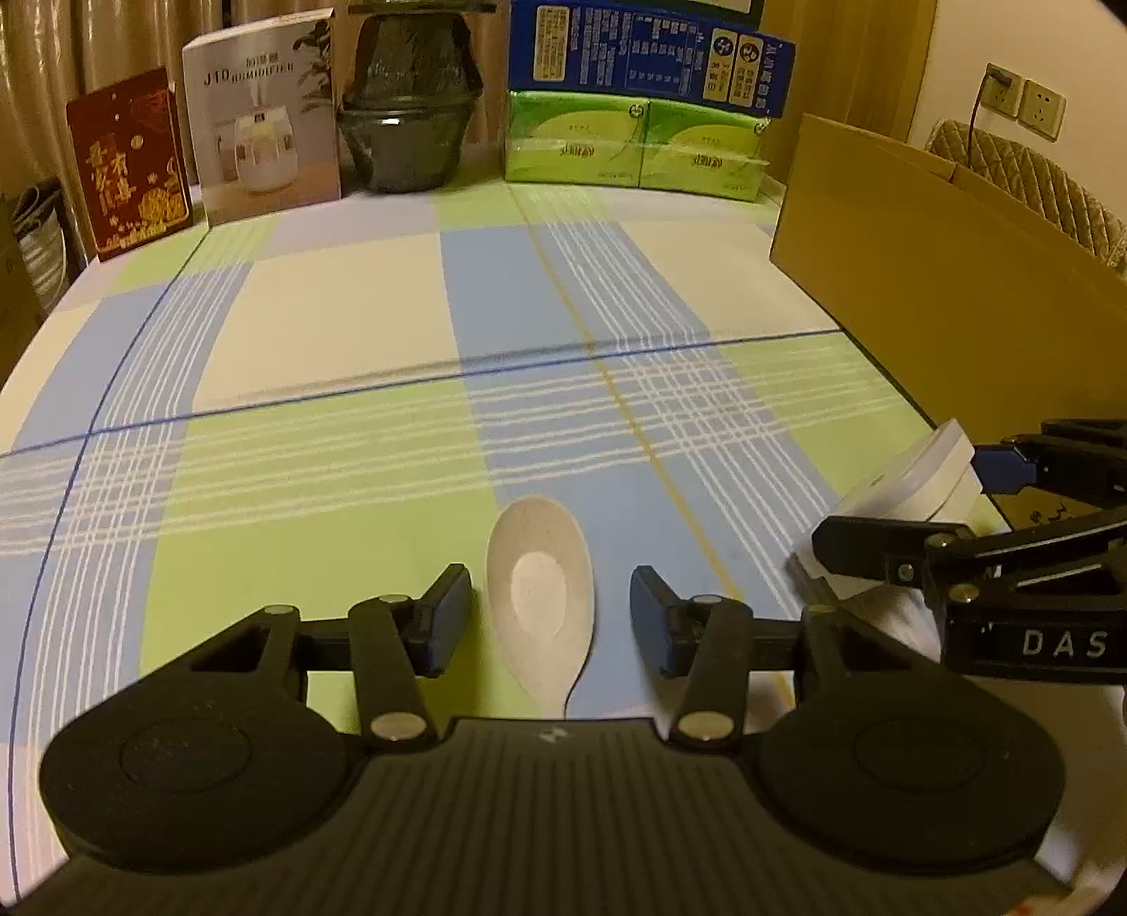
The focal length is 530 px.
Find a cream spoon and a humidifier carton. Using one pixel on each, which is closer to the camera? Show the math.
Cream spoon: pixel (543, 585), depth ≈ 15.5 cm
Humidifier carton: pixel (261, 120), depth ≈ 33.1 cm
Comparison: 15.5 < 33.1
Closer: cream spoon
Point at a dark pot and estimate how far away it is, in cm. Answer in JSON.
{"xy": [409, 106], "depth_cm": 35.7}
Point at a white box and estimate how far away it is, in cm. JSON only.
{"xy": [909, 480], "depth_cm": 13.0}
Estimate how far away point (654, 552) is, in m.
0.189
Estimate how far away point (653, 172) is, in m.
0.458
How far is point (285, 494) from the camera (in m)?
0.194
